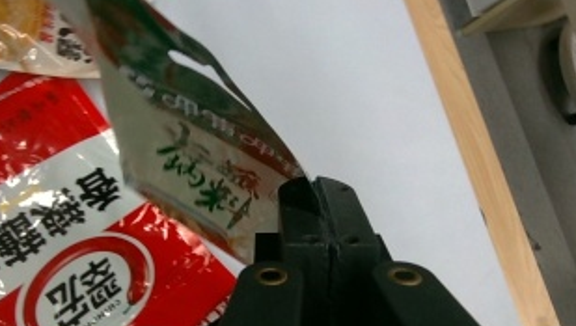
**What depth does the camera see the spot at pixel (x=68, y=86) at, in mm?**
278 mm

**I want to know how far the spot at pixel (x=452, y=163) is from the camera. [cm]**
44.2 cm

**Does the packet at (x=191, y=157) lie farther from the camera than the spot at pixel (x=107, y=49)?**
Yes

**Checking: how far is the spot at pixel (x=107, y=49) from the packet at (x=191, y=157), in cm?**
3.5 cm

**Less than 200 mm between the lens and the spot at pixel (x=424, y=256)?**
No

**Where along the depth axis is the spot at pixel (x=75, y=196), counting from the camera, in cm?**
26.4 cm

